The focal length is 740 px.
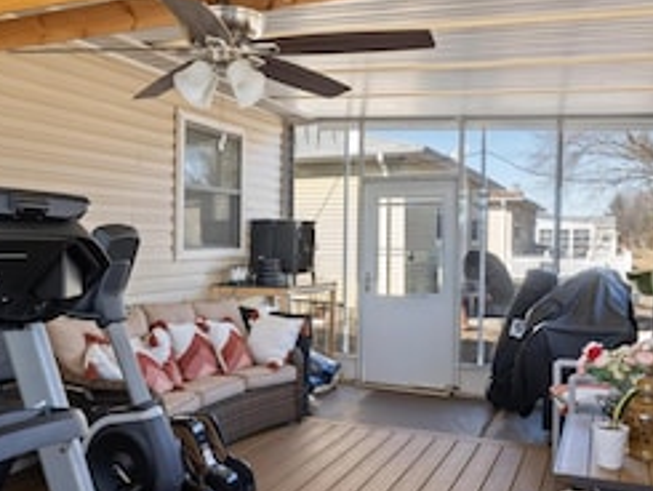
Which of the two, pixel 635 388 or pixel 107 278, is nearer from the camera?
pixel 107 278

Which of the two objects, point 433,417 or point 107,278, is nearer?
point 107,278

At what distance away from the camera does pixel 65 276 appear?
2.20 metres

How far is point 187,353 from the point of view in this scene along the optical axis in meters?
5.45

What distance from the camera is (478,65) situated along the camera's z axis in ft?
19.1

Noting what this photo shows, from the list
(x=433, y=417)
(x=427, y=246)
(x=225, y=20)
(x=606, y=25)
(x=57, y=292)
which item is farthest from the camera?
(x=427, y=246)

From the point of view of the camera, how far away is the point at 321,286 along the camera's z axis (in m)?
7.98

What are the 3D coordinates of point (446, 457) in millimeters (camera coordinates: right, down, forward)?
(817, 1511, 5489)

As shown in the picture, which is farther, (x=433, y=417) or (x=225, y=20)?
(x=433, y=417)

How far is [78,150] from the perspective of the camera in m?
5.33

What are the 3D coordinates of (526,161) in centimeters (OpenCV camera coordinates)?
(206, -91, 812)

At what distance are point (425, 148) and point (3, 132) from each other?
4.83 metres

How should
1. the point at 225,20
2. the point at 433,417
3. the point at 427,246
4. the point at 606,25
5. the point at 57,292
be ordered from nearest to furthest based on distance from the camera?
the point at 57,292
the point at 225,20
the point at 606,25
the point at 433,417
the point at 427,246

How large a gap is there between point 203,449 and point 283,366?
7.11 ft

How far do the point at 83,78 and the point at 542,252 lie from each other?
5120 millimetres

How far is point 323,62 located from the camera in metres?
5.83

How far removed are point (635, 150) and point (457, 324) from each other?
2.56 meters

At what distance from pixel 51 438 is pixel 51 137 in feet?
11.1

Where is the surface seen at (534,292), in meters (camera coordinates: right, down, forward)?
(1.99, 0.44, 7.61)

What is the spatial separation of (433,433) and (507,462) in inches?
33.6

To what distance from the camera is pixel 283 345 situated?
245 inches

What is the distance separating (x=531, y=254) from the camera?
816 cm
